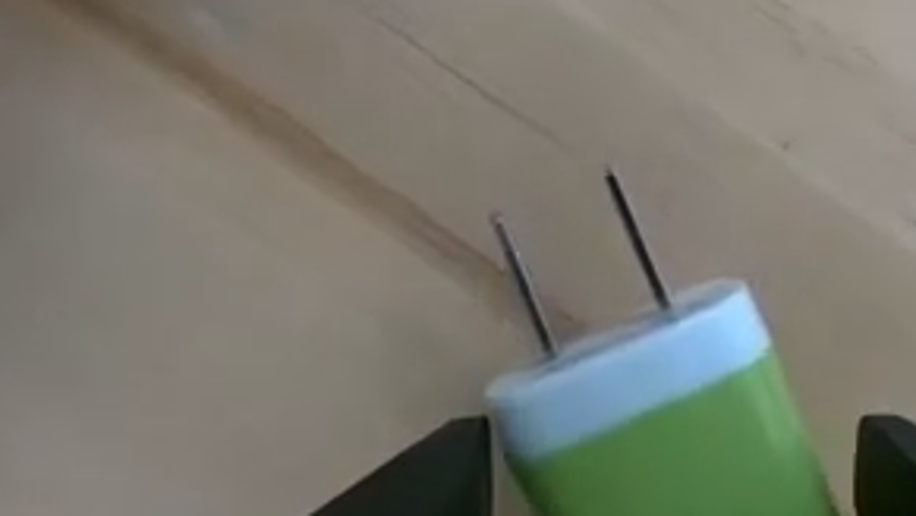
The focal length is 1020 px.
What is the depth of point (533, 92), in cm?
12.3
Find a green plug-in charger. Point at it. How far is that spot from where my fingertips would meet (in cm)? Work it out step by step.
Where the fingertips would meet: at (682, 452), depth ≈ 11.0 cm
Green plug-in charger: at (665, 467), depth ≈ 9.4 cm
Ahead = object depth − fingertip depth = 9.4 − 11.0 = -1.6 cm
Right of the fingertips ≈ -0.3 cm
Down from the fingertips ≈ -0.1 cm
Straight-line distance = √(ahead² + right² + down²) = √((-1.6)² + (-0.3)² + (-0.1)²) = 1.6 cm
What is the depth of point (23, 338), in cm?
12.5
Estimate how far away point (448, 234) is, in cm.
12.4
